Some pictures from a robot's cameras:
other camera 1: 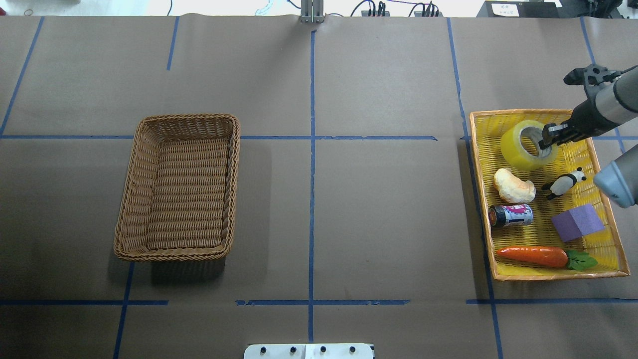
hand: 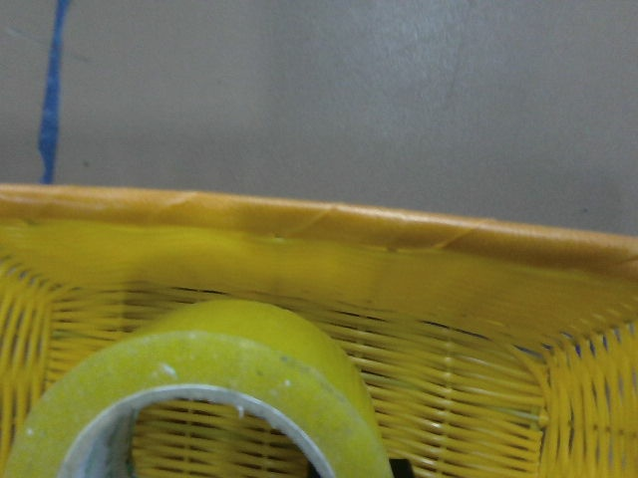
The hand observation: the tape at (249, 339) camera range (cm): 11.4
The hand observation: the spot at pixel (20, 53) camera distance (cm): 22.8
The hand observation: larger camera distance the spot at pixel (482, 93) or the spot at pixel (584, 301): spot at pixel (482, 93)
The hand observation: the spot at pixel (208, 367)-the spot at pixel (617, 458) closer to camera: spot at pixel (208, 367)
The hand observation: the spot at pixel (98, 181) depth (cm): 22.1
